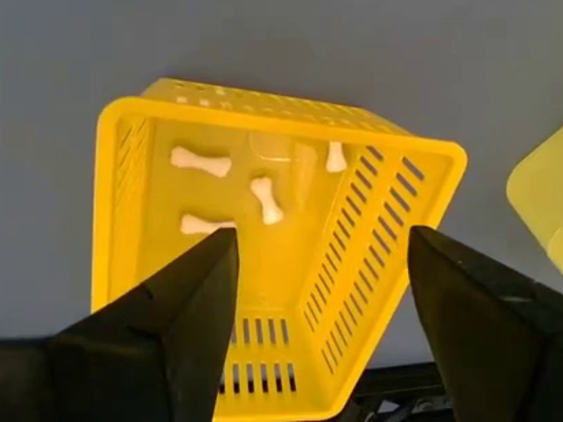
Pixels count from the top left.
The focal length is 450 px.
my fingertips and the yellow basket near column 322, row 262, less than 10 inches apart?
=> yep
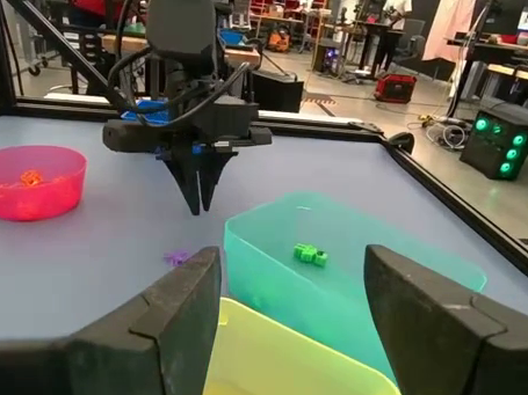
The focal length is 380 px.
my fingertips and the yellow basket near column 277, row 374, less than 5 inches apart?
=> nope
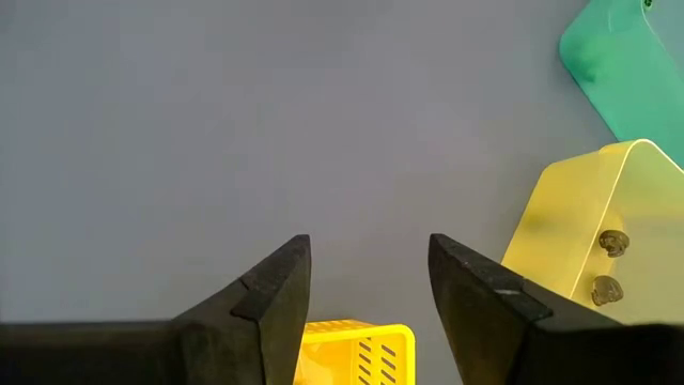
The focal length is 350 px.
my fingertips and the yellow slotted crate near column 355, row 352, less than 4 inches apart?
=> nope
